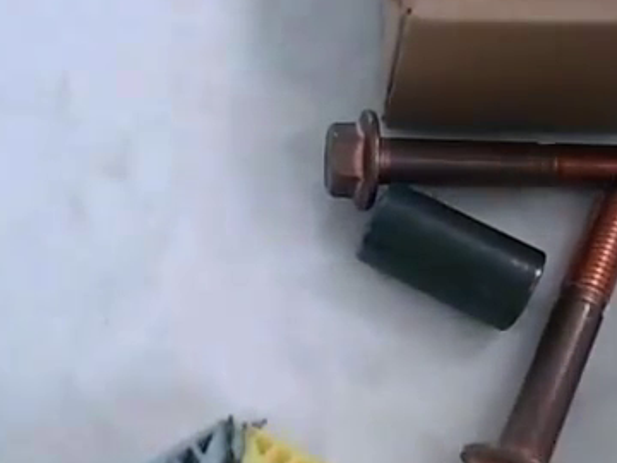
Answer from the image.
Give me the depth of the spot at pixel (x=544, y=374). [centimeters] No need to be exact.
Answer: 15 centimeters
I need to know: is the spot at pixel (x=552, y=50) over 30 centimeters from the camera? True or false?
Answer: False
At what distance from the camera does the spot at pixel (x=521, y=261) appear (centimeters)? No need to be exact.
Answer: 15 centimeters
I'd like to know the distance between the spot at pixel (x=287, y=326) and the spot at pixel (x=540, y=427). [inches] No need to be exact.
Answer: 2 inches
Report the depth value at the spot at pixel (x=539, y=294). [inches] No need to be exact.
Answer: 7 inches
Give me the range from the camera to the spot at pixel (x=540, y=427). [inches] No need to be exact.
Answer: 6 inches
